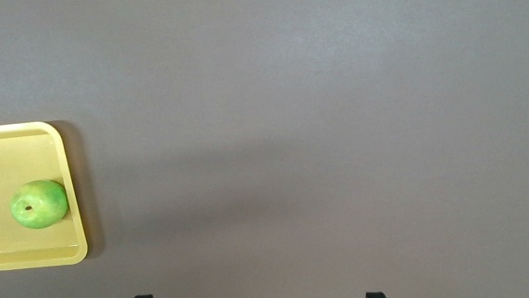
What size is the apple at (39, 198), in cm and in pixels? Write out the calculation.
True size ≈ 8.0 cm
Opposite edges: (39, 180), (39, 228)
Apparent size = 228 - 180 = 48 px
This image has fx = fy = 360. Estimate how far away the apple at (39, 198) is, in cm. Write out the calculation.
Depth = focal length · true size / apparent size = 360 · 8.0 / 48 = 60.0 cm
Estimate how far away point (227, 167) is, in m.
0.635
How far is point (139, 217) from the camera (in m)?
0.661
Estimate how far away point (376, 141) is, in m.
0.619
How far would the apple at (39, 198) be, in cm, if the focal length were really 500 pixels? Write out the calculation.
Depth = focal length · true size / apparent size = 500 · 8.0 / 48 = 83.3 cm
